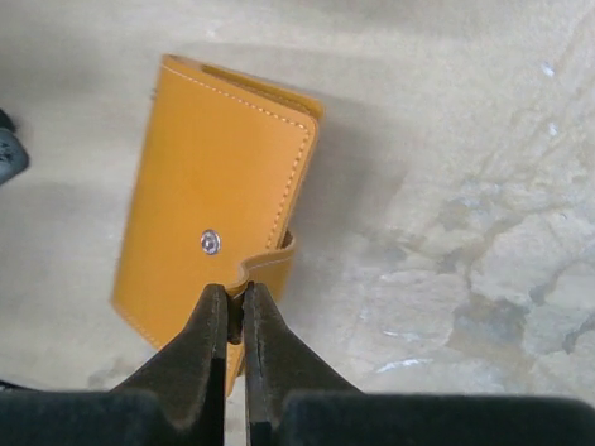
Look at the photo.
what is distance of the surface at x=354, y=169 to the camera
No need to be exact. 21 cm
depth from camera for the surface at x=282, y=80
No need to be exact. 20 cm
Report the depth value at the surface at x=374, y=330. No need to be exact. 22 cm
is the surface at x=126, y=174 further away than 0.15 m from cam Yes
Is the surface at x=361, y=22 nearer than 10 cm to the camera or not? No
